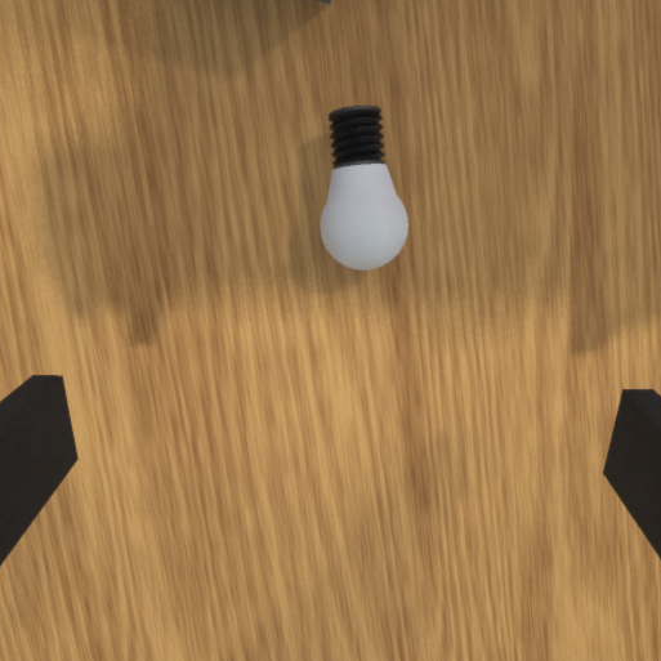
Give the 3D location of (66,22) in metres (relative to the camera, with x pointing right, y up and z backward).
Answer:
(-0.061, 0.071, -0.128)

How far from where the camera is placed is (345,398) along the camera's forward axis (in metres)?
0.14

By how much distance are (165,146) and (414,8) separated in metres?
0.07

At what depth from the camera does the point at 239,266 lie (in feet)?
0.45

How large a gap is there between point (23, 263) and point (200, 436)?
0.06 metres

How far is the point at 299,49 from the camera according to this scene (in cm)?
12.8

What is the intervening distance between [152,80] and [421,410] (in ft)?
0.34

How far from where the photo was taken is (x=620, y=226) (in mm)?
134

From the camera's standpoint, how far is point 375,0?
126 mm

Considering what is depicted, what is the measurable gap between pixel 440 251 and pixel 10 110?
10.7cm

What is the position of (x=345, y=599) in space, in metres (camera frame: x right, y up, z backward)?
(0.004, -0.072, -0.152)

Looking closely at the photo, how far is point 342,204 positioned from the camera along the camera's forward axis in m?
0.12

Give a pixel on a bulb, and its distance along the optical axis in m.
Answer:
(361, 193), 0.117 m

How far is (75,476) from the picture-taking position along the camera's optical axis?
0.483 feet

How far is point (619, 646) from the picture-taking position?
0.15 m
